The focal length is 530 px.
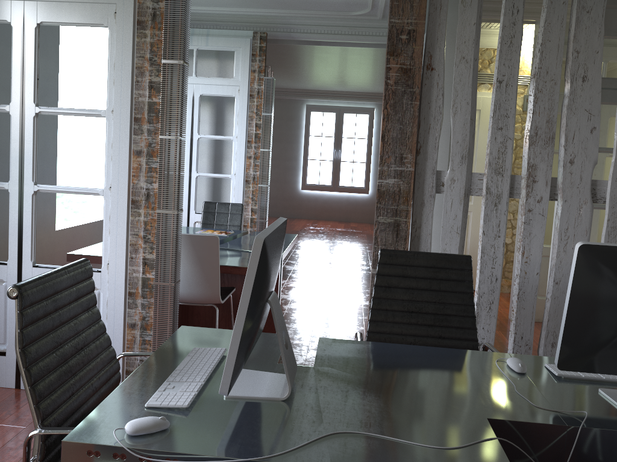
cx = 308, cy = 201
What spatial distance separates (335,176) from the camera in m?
12.4

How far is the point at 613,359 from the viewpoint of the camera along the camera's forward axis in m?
1.62

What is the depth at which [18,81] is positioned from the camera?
293 cm

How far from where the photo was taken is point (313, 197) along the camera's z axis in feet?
41.2

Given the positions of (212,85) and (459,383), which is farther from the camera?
(212,85)

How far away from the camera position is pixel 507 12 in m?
2.62

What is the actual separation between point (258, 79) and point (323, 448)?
5073 mm

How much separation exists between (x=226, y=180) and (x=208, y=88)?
1.12 m

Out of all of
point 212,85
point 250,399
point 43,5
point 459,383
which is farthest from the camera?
point 212,85

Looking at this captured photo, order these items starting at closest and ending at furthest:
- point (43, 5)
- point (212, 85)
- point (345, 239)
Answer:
point (43, 5), point (212, 85), point (345, 239)

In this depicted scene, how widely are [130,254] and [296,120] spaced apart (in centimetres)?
980

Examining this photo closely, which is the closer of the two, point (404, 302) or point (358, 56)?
point (404, 302)

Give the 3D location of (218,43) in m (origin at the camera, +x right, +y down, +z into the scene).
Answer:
(-1.00, -1.75, 5.92)

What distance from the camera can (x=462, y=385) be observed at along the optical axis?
1.68 m

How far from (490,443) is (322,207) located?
11.2 metres

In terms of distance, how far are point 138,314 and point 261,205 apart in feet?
10.2

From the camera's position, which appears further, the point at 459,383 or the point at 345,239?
the point at 345,239

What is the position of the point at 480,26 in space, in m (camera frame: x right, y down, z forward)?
(0.85, -0.87, 2.65)

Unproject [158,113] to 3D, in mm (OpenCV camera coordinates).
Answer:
(-800, -467, 2851)

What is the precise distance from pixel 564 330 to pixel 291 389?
2.79 feet

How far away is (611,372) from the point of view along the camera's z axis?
64.8 inches

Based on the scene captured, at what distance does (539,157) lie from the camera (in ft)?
8.72

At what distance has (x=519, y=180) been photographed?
8.84ft
